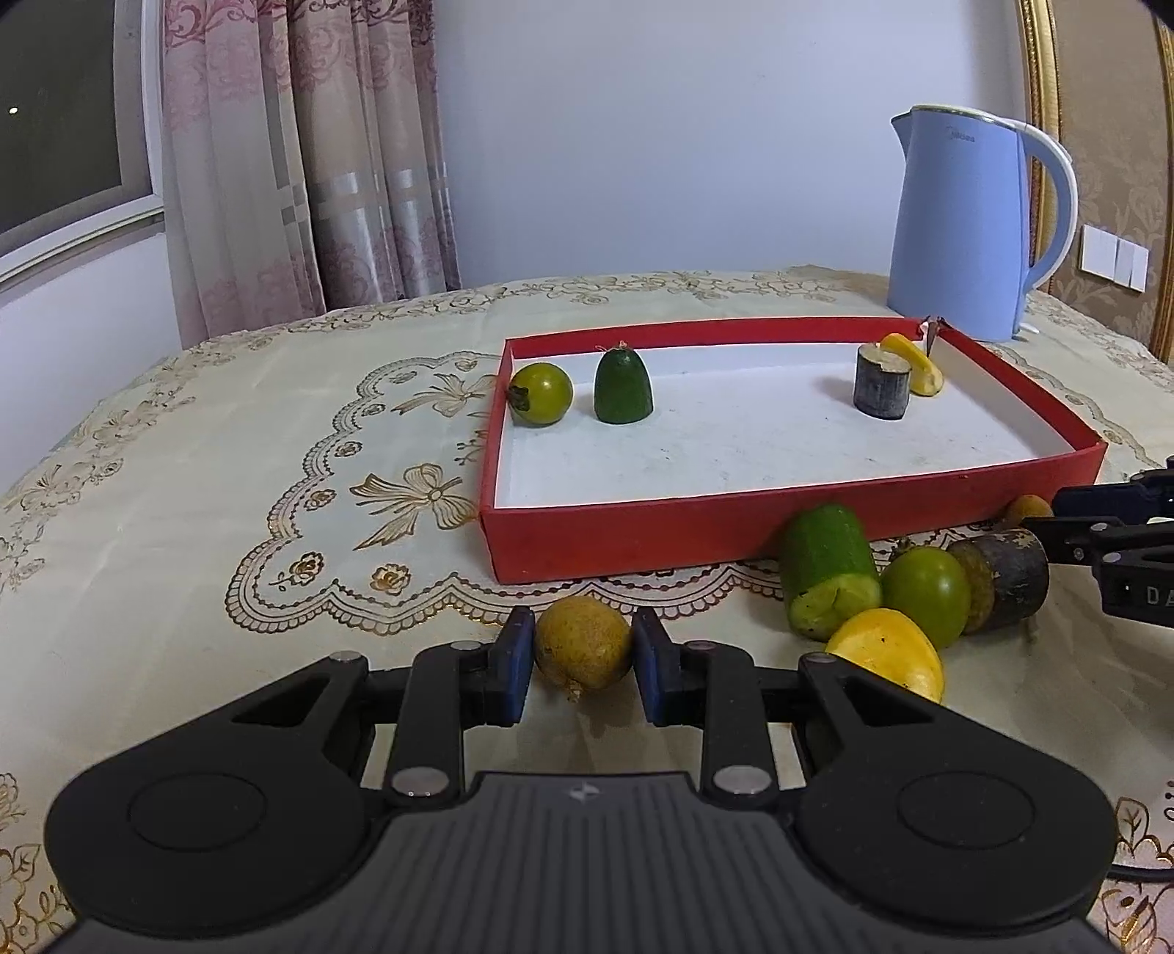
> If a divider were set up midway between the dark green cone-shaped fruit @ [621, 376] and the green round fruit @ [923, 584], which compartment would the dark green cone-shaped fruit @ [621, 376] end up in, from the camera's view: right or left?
left
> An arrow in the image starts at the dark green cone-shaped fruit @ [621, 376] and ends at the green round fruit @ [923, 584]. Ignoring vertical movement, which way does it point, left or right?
right
